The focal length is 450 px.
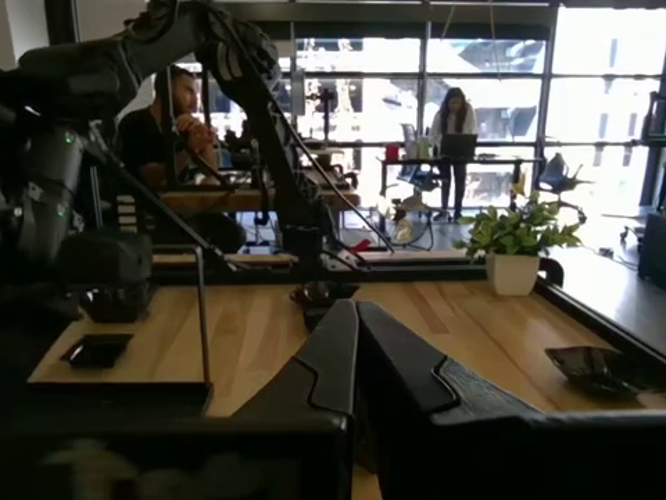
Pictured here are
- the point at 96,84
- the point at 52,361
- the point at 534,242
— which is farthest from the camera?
the point at 534,242

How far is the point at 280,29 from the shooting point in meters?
4.25

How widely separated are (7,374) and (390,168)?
13.809 ft

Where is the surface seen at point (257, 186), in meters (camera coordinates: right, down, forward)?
(-0.296, -0.246, 1.754)

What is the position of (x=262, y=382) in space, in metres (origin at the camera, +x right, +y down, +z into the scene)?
(-0.074, 0.139, 0.471)

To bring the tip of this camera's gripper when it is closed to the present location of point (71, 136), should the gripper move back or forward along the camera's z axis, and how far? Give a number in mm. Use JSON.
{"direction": "forward", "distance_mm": 224}

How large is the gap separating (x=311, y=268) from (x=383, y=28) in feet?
13.53

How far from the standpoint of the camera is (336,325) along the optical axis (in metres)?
0.09

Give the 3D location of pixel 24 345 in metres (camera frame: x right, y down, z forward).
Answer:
(-0.200, 0.062, 0.285)

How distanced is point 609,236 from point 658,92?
1.45 meters

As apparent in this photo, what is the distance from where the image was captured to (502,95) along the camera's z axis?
4393mm

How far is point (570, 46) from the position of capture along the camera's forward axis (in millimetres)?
4293

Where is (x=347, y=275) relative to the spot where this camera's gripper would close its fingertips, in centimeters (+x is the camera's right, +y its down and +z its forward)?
(1.6, 2.5, 66.3)

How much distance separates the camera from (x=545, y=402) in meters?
0.44

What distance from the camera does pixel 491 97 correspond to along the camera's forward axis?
14.430 ft

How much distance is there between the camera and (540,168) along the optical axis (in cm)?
445.1

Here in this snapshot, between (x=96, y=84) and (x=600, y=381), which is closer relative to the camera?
(x=96, y=84)

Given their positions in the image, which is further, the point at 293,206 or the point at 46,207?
the point at 293,206

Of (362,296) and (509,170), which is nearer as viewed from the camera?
(362,296)

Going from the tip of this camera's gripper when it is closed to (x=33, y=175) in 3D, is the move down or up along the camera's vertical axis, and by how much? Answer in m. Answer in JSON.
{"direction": "up", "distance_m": 0.068}

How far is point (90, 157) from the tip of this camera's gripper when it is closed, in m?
0.34

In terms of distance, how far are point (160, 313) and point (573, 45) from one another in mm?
4883

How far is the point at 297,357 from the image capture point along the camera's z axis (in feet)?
0.25

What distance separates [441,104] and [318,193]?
4.01 meters

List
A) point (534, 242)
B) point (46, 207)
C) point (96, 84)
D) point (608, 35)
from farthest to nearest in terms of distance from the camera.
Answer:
1. point (608, 35)
2. point (534, 242)
3. point (96, 84)
4. point (46, 207)

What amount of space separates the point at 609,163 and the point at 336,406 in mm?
5137

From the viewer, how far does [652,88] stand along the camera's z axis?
14.197ft
